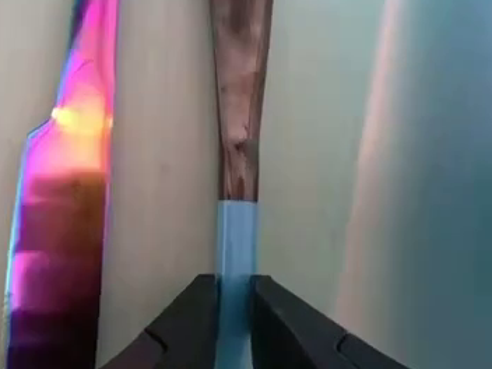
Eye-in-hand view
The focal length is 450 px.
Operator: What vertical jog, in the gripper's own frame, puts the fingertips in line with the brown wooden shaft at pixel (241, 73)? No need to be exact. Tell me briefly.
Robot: It's 0.05 m up in the gripper's frame.
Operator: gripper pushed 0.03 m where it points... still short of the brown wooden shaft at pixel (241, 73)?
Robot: no
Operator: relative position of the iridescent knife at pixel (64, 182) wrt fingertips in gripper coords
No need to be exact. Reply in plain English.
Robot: 0.04 m left, 0.03 m up and 0.00 m back in the hand's frame.
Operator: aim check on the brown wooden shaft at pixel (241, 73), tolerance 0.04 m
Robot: no
